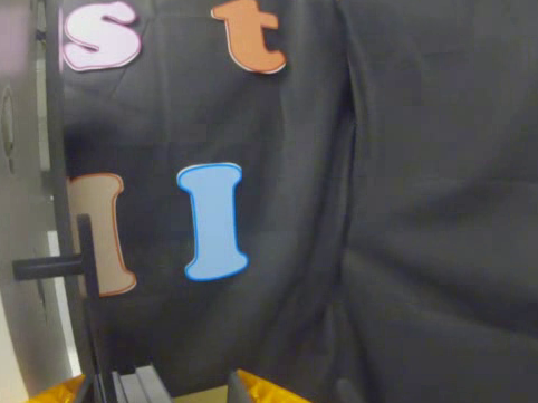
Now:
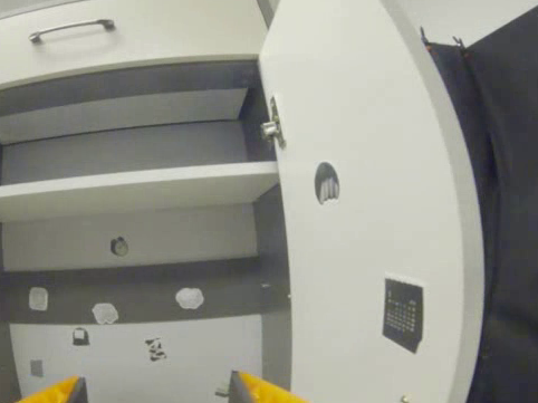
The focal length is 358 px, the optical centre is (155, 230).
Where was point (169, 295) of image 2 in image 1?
out of view
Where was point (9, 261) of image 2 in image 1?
out of view
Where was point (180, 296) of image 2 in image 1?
out of view
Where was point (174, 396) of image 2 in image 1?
out of view
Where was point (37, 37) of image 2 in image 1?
out of view
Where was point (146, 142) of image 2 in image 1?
out of view
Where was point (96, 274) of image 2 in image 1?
out of view
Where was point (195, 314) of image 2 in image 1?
out of view
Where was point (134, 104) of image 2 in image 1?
out of view
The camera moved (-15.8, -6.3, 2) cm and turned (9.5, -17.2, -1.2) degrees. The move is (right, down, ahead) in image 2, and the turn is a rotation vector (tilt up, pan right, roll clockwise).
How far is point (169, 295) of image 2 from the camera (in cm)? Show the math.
Same point in image 1: out of view, so can't triangulate
Depth ≈ 55.5 cm
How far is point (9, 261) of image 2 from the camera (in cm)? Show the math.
Same point in image 1: out of view, so can't triangulate
Depth ≈ 56.8 cm
